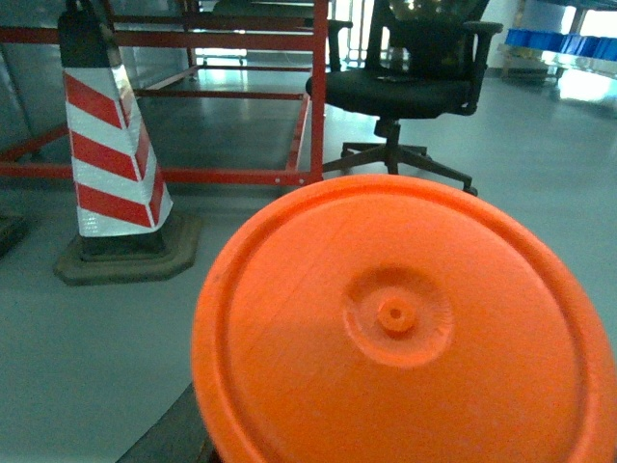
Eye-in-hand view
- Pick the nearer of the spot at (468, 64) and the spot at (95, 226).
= spot at (95, 226)
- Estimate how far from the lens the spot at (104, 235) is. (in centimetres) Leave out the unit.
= 104.4
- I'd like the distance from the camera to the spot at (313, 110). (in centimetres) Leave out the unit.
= 121.3
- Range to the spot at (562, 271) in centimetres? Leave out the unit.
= 6.7
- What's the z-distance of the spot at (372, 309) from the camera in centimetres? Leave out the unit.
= 6.9
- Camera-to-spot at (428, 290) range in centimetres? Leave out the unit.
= 6.9
